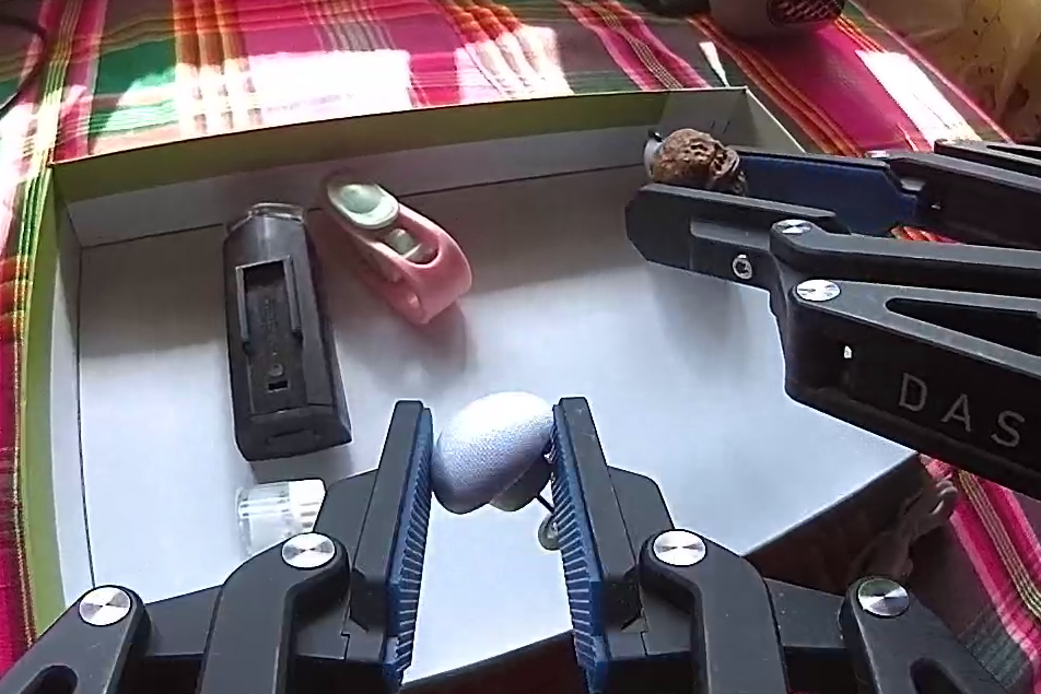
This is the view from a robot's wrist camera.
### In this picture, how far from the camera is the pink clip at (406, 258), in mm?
~180 millimeters

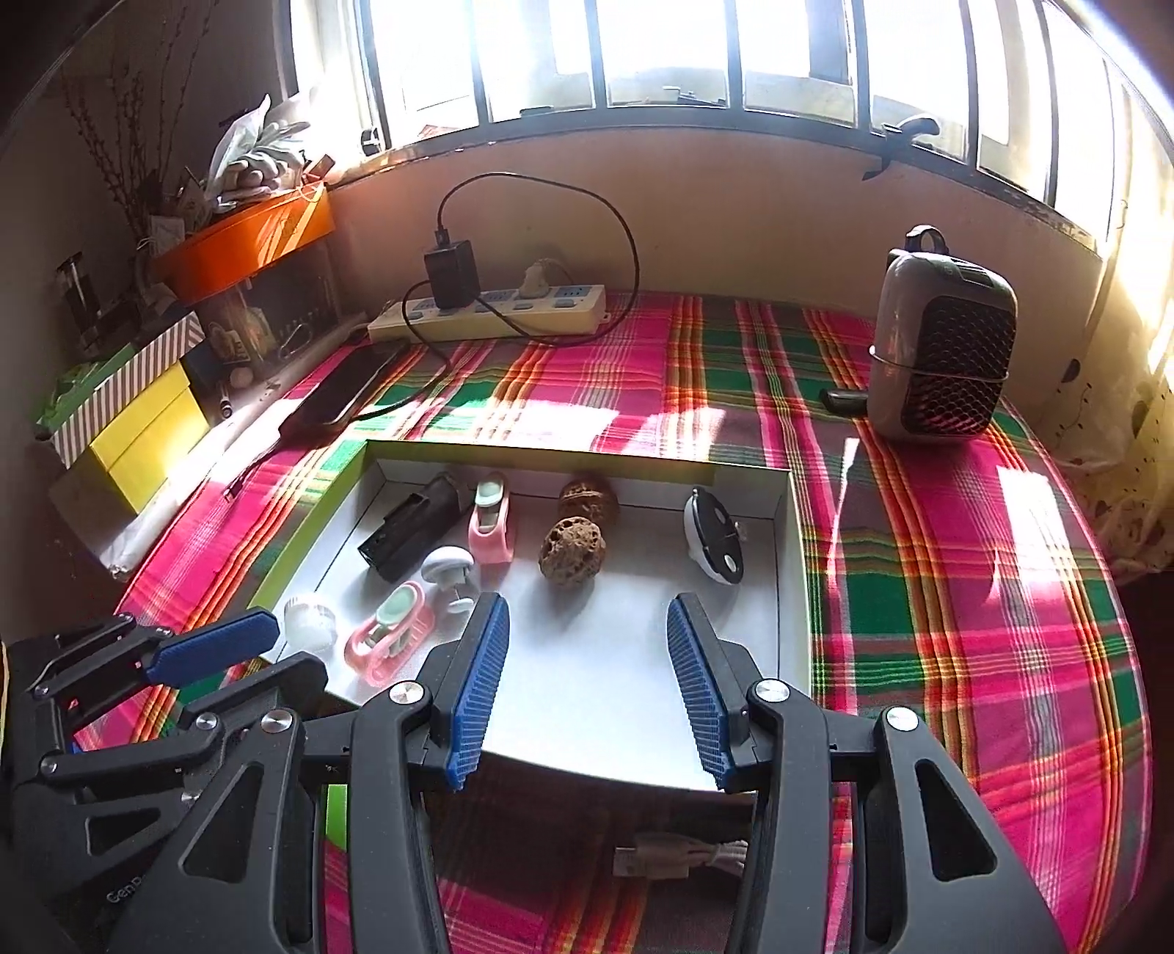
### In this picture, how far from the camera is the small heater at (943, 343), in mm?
~199 millimeters

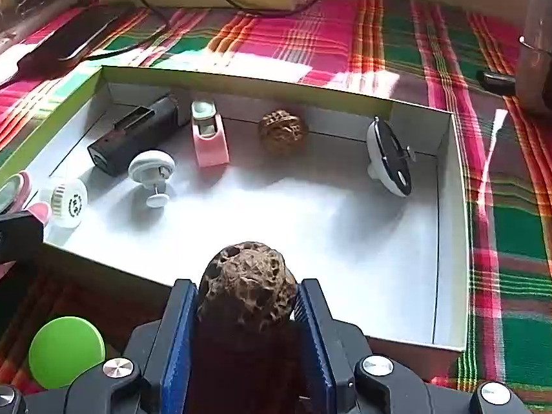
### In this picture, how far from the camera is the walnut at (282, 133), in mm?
~225 millimeters

